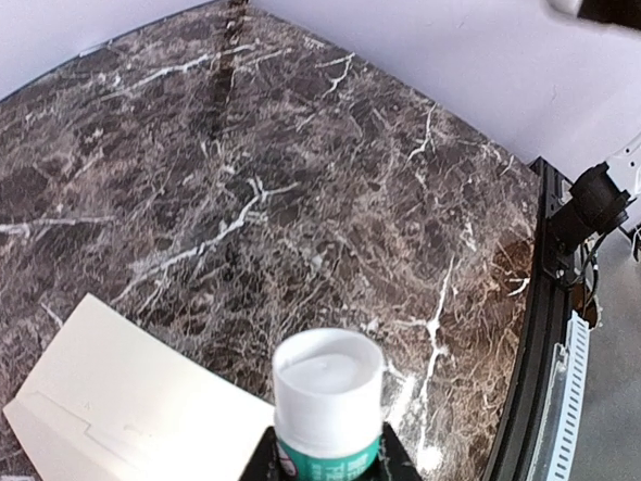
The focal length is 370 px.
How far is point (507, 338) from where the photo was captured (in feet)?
1.227

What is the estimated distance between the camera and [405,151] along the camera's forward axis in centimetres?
49.7

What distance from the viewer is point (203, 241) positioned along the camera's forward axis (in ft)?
1.087

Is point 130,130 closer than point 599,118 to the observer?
Yes

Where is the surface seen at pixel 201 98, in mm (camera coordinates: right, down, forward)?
(-152, -182, 439)

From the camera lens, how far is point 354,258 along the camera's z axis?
371mm

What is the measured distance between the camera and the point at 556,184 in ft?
1.999

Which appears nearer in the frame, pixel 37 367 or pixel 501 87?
pixel 37 367

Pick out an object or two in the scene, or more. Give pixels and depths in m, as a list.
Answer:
- glue stick [327,397]: 0.059 m

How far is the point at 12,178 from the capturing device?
296 mm

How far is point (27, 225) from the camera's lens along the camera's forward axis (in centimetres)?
27.9

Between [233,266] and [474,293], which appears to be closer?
[233,266]

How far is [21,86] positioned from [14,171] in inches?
7.40

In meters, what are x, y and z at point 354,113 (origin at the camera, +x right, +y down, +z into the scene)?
(0.049, -0.181, 0.510)

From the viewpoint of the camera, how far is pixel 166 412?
0.791 feet

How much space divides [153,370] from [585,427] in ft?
1.545

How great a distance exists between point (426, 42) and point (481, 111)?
0.170 meters

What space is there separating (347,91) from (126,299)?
43.0 cm
